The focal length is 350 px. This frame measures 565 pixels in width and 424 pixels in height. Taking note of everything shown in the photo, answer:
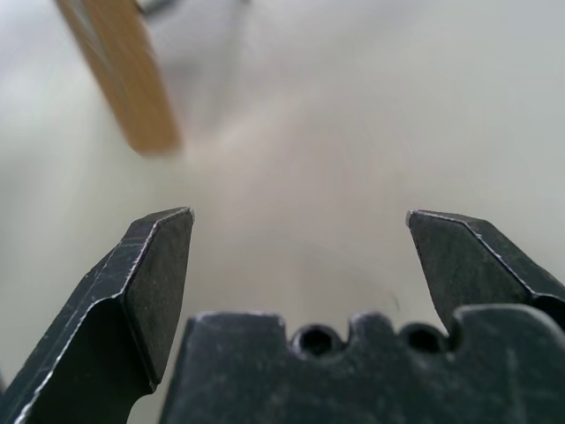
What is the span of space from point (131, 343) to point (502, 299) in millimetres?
68

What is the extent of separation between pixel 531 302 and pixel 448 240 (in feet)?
0.083

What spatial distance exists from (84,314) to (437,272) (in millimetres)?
78

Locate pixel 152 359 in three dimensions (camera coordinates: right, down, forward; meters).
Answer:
(-0.024, 0.028, 0.065)

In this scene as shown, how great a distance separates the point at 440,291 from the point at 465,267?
0.013m

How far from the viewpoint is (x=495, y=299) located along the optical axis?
0.214 feet

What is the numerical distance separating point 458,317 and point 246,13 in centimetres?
22.2

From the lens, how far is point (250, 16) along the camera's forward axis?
0.215 m

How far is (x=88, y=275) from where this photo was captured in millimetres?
62

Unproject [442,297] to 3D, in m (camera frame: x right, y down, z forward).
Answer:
(0.040, 0.021, 0.084)

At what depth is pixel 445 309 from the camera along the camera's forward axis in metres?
0.083

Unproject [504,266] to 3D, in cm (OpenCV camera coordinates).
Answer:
(4.2, 1.0, 6.4)

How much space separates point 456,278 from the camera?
0.257 ft

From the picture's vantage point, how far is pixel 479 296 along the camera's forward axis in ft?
0.229

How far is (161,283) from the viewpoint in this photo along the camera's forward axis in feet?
0.237

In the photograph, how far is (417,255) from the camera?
9.9cm

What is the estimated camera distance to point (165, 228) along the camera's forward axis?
0.253ft
